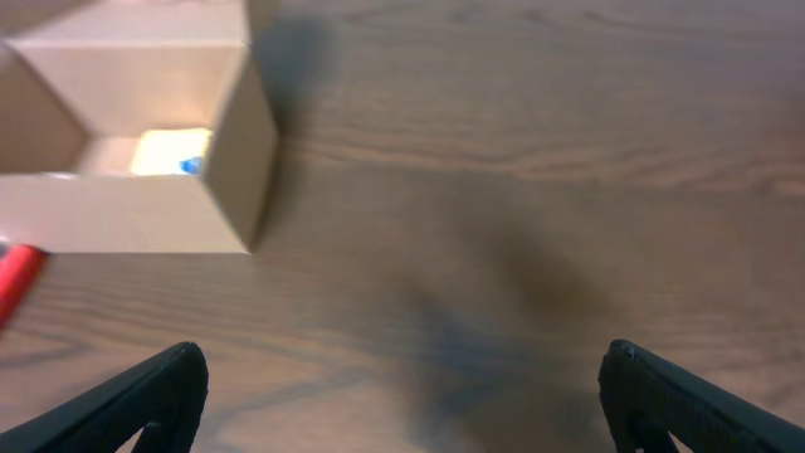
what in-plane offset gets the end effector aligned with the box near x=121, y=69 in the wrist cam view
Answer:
Move 9.1 inches to the left and 1.9 inches up.
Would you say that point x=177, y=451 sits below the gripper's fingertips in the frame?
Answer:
Yes.
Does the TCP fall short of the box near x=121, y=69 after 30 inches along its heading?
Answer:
No
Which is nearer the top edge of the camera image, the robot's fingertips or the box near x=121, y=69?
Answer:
The box near x=121, y=69 is nearer the top of the camera image than the robot's fingertips.
